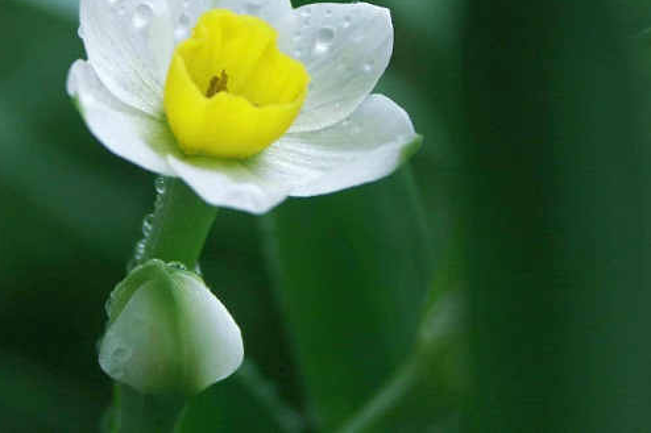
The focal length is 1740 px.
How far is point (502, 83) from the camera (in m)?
0.141
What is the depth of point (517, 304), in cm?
14.2
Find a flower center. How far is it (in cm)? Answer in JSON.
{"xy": [232, 87], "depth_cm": 18.4}
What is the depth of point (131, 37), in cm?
17.4
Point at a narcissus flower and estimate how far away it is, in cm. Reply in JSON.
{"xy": [239, 80], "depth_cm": 18.3}
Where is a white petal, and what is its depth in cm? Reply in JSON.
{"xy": [343, 150], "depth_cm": 17.5}
